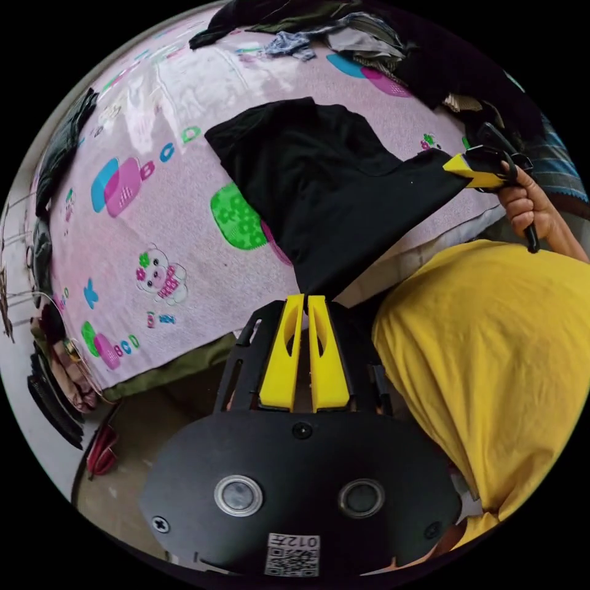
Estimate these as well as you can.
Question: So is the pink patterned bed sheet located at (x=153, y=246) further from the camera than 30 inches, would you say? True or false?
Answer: False.

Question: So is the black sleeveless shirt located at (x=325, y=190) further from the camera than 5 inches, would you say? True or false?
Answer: True.

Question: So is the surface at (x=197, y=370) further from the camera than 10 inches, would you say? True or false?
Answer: True.

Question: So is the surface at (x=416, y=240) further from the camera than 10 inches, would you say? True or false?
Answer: True.

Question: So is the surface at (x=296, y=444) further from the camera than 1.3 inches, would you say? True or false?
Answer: True.

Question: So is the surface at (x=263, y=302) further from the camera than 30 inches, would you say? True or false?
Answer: False.

